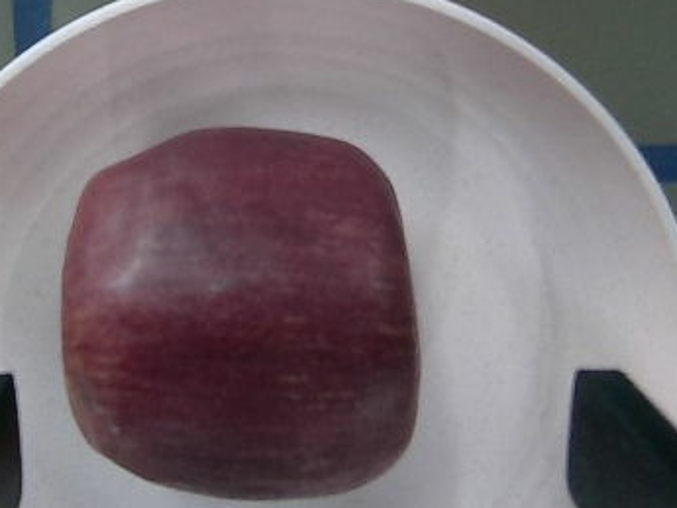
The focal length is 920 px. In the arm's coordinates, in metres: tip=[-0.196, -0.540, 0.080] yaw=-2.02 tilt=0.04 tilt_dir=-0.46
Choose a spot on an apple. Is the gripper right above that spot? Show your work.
Apple: pixel (242, 332)
Going straight down, the gripper lands at: (291, 399)
Error right in the image ≈ -0.008 m
Error up in the image ≈ 0.013 m
Image right, in the arm's axes = (cos(yaw), sin(yaw)) = (cos(-2.02), sin(-2.02)) = (-0.434, -0.901)
Image up, in the arm's axes = (-sin(yaw), cos(yaw)) = (0.901, -0.434)
Move = error right × image right + error up × image up = -0.008 × (-0.434, -0.901) + 0.013 × (0.901, -0.434) = (0.015, 0.002) m
Goal = tip + move = (-0.196, -0.540) + (0.015, 0.002) = (-0.181, -0.538) m
Length of the move = √(0.015² + 0.002²) = 0.015 m
Lined up (within 0.02 m)? 0.015 < 0.02, so yes
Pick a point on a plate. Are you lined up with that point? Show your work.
Plate: pixel (544, 240)
Going straight down, the gripper lands at: (291, 399)
Error right in the image ≈ 0.066 m
Error up in the image ≈ 0.011 m
Image right, in the arm's axes = (cos(yaw), sin(yaw)) = (cos(-2.02), sin(-2.02)) = (-0.434, -0.901)
Image up, in the arm's axes = (-sin(yaw), cos(yaw)) = (0.901, -0.434)
Move = error right × image right + error up × image up = 0.066 × (-0.434, -0.901) + 0.011 × (0.901, -0.434) = (-0.019, -0.064) m
Goal = tip + move = (-0.196, -0.540) + (-0.019, -0.064) = (-0.215, -0.604) m
Length of the move = √((-0.019)² + (-0.064)²) = 0.067 m
Lined up (within 0.02 m)? 0.067 ≥ 0.02, so no
